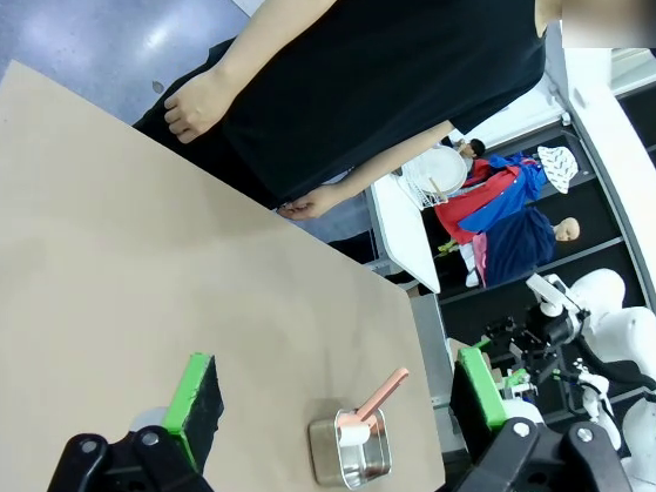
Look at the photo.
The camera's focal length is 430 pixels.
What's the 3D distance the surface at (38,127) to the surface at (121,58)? 170.2 cm
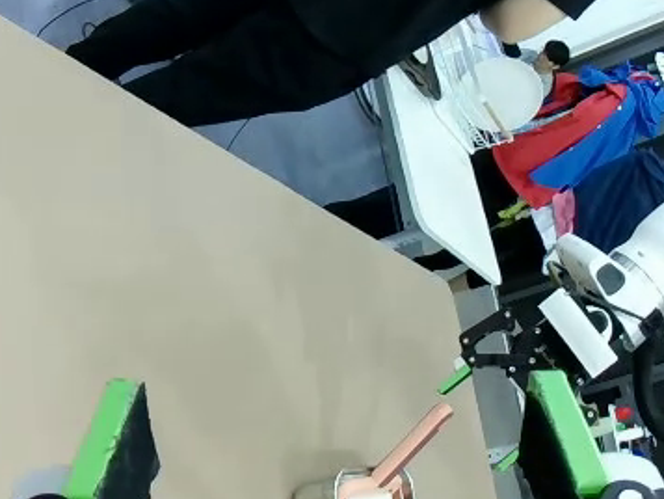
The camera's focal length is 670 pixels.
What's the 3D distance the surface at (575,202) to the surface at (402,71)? 169.6 cm
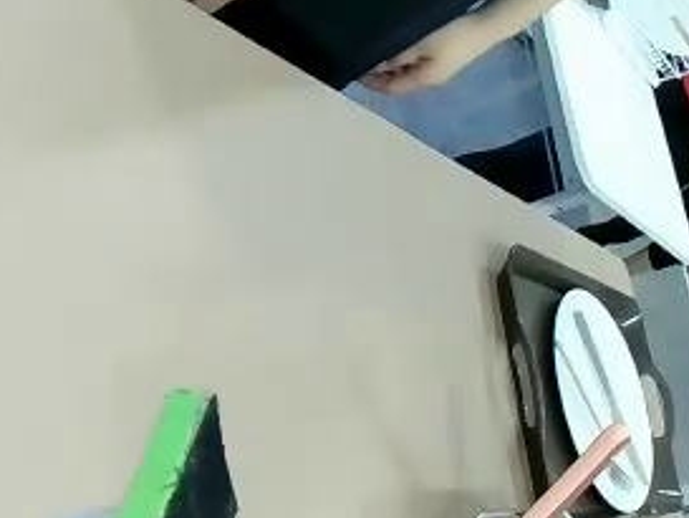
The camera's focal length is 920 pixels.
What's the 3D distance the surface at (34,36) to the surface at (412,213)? 39.0 cm
